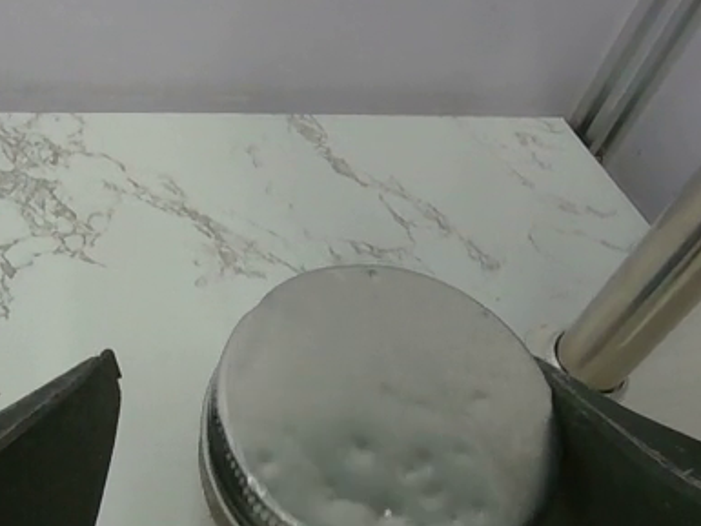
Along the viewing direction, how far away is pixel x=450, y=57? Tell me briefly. Around 0.451 m.
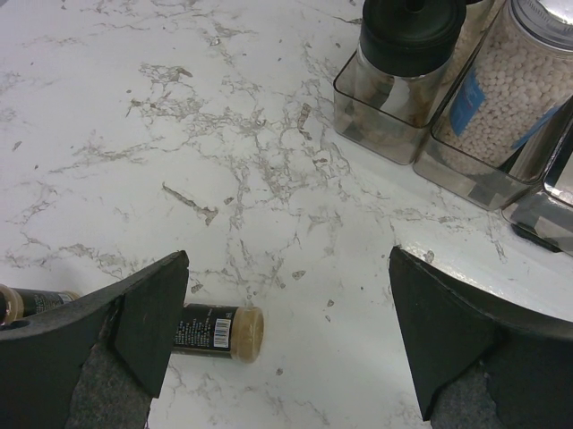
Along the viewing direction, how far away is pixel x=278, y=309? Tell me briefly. Around 0.277 m.
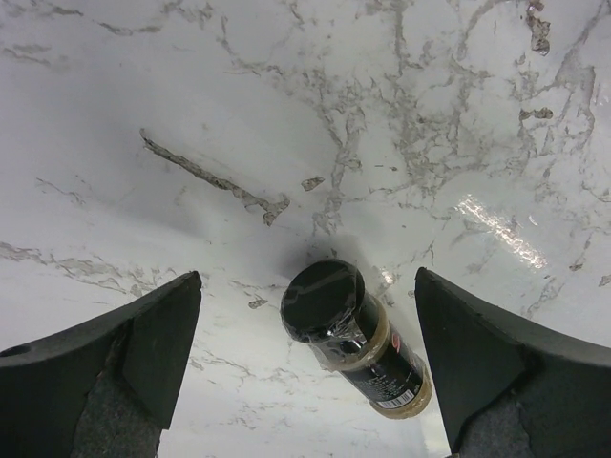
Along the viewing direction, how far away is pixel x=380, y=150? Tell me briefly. Around 0.144 m.
